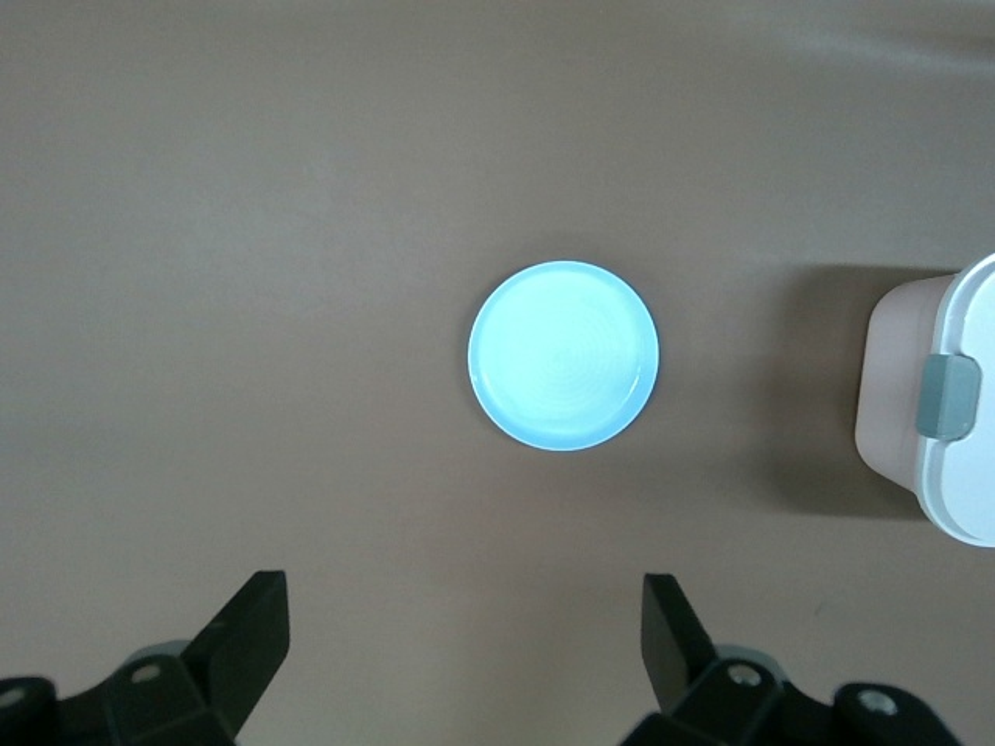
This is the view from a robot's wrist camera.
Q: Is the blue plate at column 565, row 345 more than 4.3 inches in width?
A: Yes
